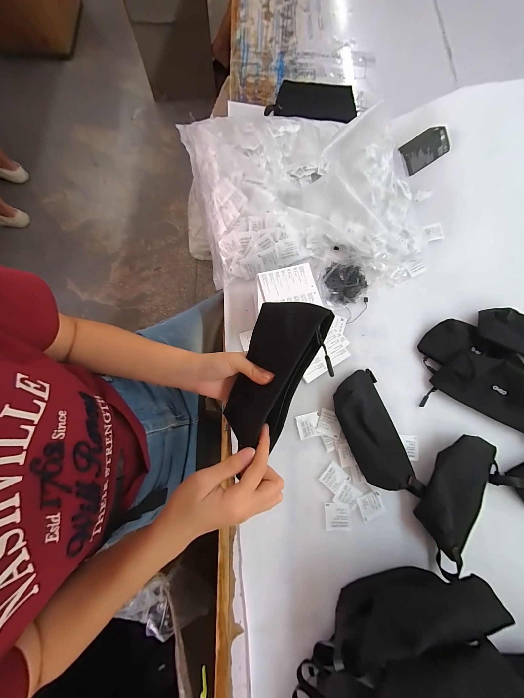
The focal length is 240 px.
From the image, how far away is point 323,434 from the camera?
16.37 inches

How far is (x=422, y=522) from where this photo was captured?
387 mm

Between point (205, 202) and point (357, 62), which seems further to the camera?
point (357, 62)

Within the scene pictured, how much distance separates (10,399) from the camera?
0.637 ft

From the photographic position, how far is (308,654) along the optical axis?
0.34 meters

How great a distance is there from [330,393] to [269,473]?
21.8cm

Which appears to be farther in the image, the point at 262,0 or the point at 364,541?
the point at 262,0

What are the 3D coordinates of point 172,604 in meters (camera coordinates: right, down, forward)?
(-0.182, 0.520, 0.492)

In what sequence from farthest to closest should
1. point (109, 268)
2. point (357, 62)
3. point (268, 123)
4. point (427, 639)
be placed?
point (109, 268) → point (357, 62) → point (268, 123) → point (427, 639)

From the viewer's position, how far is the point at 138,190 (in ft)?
4.88

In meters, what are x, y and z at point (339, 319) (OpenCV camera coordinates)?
(0.151, -0.057, 0.469)

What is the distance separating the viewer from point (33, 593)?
191 mm

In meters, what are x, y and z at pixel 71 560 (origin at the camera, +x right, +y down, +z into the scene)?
(-0.178, 0.198, 0.226)

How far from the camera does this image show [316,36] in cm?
69.5

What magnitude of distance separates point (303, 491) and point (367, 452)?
12.4 centimetres

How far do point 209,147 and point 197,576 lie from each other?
913mm

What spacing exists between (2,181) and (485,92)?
2.15 meters

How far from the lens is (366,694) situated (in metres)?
0.27

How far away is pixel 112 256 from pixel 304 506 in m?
1.46

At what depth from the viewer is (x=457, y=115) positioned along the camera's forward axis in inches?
21.08

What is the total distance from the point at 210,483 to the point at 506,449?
1.709ft

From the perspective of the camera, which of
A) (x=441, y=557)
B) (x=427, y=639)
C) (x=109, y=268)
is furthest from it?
(x=109, y=268)
